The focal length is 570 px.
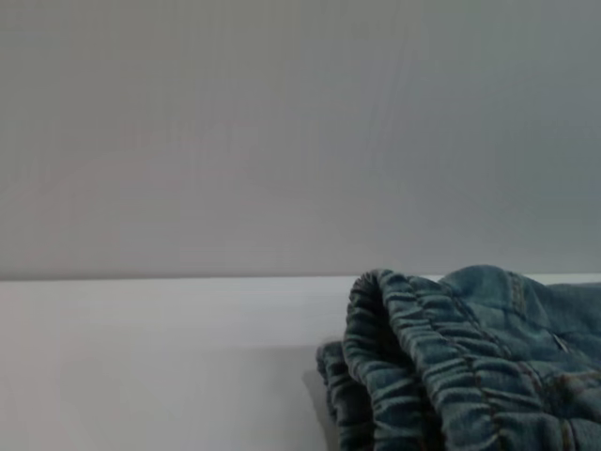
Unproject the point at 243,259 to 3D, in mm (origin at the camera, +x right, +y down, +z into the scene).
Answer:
(-31, 18, 339)

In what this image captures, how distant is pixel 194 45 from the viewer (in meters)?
0.274

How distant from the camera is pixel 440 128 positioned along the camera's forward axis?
0.325 meters

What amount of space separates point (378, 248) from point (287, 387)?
0.400ft

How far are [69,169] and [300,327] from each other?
145 mm

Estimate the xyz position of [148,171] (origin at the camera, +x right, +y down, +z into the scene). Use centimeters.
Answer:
(-7.7, -3.0, 30.0)

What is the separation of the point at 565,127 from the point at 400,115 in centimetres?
10.7

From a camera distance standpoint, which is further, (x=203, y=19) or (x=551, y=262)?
(x=551, y=262)

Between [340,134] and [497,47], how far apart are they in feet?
0.311

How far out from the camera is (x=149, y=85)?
10.96 inches

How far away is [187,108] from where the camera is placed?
0.944 feet

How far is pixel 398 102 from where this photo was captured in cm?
31.2

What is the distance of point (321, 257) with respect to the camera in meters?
0.352

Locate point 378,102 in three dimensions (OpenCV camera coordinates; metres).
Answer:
(0.045, -0.068, 0.309)

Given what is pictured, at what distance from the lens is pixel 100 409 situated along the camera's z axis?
9.59 inches

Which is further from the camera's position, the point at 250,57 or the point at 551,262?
the point at 551,262

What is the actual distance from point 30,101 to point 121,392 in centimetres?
14.1

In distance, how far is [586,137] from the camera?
0.351 m

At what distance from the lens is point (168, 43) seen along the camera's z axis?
0.271 meters

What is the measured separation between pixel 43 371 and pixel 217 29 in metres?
0.175

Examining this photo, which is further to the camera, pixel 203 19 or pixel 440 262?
pixel 440 262
